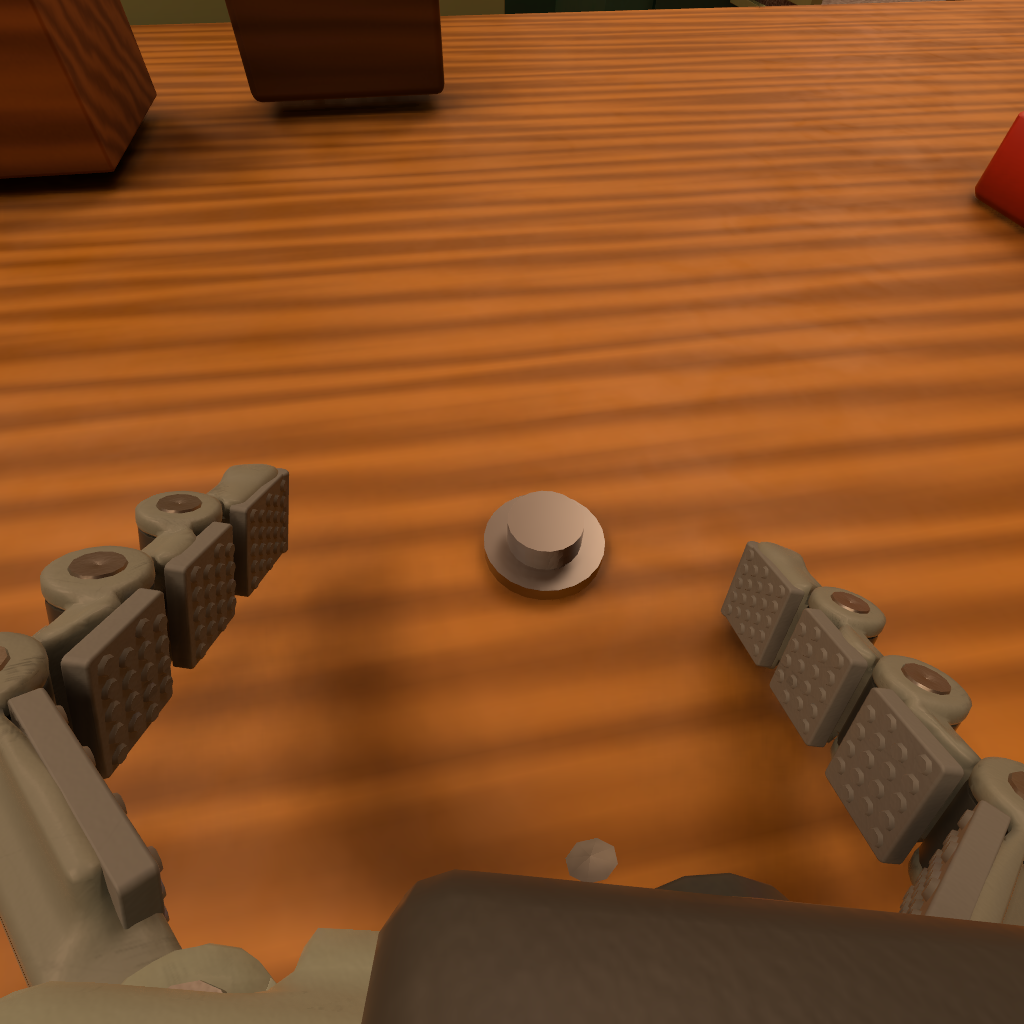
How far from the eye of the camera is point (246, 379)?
22.4 cm

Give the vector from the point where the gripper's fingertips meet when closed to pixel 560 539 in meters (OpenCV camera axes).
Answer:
(0.012, -0.001, 0.011)

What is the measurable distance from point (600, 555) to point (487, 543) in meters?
0.033

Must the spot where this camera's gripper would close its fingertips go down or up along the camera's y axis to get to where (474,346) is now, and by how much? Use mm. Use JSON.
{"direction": "up", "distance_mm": 77}

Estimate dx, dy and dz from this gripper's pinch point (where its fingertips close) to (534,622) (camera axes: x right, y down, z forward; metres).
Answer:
(0.005, 0.022, 0.011)

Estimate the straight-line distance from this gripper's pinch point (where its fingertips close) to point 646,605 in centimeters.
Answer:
4.3

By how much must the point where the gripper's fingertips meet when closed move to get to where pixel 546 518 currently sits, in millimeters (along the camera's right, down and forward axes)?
(8, -6, 16)

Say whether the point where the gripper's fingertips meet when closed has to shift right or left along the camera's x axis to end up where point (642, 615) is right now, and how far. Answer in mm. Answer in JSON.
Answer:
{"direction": "right", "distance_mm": 35}

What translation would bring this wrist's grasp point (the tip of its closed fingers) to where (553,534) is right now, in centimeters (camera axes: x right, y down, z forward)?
(1.0, -0.2, 1.2)

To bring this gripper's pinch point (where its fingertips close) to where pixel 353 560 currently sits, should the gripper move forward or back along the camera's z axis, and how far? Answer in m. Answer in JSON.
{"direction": "forward", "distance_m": 0.023}

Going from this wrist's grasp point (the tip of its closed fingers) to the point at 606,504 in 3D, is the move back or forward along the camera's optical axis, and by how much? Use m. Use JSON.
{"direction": "forward", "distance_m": 0.038}

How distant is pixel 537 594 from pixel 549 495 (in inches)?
1.16

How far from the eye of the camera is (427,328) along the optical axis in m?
0.247

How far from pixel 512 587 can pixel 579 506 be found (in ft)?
0.114

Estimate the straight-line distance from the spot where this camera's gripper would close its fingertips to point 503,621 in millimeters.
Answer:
25

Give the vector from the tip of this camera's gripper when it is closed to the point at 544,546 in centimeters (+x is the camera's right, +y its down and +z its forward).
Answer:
(0.7, 0.1, 1.0)

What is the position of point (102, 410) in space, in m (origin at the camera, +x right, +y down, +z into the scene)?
(-0.150, -0.037, 0.212)

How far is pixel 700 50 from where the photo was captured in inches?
20.55

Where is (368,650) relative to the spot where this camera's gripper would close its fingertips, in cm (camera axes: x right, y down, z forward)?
(-4.0, 2.9, 0.5)

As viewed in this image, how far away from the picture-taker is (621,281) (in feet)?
0.895
